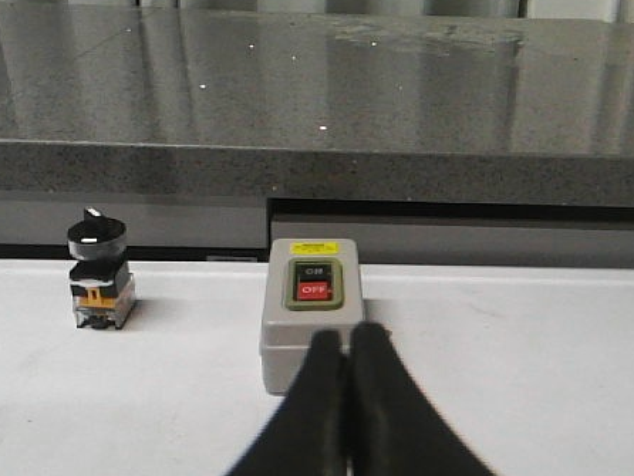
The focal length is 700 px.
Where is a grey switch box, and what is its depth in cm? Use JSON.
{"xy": [313, 291], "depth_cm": 40.5}
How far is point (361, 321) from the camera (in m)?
0.385
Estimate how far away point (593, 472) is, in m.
0.355
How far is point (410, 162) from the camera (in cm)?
50.0
